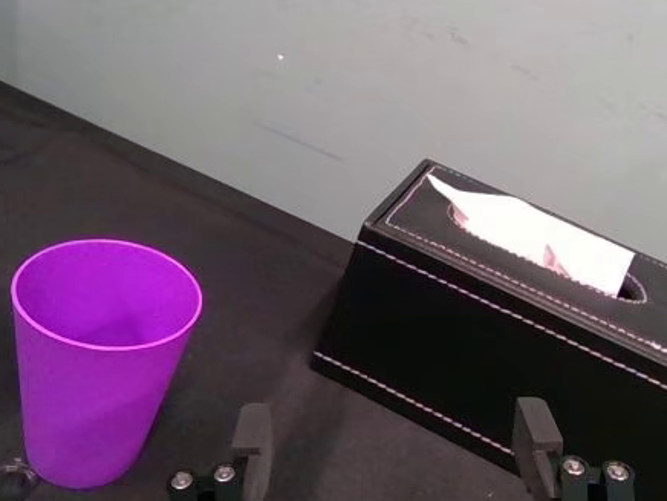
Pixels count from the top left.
Depth of the purple cup at (x=103, y=354) from the viewer? I need it in cm.
Around 19.3 centimeters.
Work out how far point (x=421, y=414) is from the camera's viewpoint. I need it in cm.
Around 31.9 centimeters.
distance camera point (x=133, y=477)
I need it in cm.
Around 25.1 centimeters.
